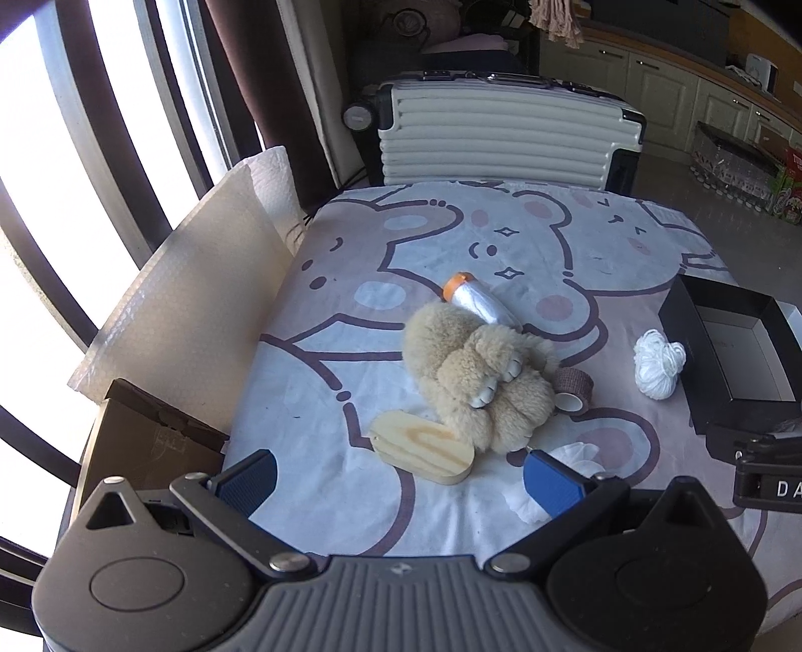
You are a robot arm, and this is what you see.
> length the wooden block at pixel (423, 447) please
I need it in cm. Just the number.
9.4
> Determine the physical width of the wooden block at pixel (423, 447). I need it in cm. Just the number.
4.8
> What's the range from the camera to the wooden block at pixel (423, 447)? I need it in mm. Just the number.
310
